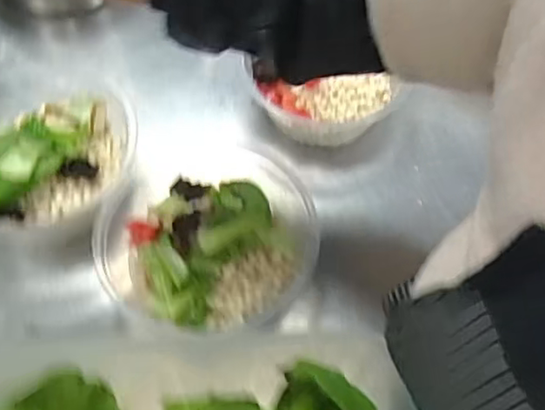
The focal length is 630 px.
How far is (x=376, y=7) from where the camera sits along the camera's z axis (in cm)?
32.5

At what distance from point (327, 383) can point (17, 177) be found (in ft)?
0.997

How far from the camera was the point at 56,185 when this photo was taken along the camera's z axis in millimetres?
524

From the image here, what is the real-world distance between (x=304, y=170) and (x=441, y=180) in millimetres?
131

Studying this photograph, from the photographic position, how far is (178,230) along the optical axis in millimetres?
514

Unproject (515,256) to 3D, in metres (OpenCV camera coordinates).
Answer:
(0.099, 0.021, 0.250)

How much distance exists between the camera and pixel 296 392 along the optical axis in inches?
15.17

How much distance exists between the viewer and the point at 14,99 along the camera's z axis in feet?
2.035

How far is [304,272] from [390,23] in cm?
25.0

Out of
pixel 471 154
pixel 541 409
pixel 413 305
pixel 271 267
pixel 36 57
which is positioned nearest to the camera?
pixel 541 409

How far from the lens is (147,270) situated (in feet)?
1.651

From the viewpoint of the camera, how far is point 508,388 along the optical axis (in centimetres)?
25.5

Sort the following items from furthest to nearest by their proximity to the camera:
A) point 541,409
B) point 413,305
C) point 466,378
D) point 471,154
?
point 471,154, point 413,305, point 466,378, point 541,409

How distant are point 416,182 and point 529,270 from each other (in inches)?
13.71

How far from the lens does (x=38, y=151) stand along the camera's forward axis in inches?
20.43

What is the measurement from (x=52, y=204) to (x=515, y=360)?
15.22 inches

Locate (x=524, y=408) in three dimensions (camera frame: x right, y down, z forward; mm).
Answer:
(100, 80, 247)

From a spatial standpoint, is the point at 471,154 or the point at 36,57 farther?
the point at 36,57

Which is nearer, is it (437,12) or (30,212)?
(437,12)

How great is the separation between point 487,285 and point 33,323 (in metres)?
0.398

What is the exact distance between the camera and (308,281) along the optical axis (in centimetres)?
51.7

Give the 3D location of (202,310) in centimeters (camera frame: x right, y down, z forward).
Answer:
(-5.2, 7.8, 48.6)

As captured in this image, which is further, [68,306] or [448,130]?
[448,130]
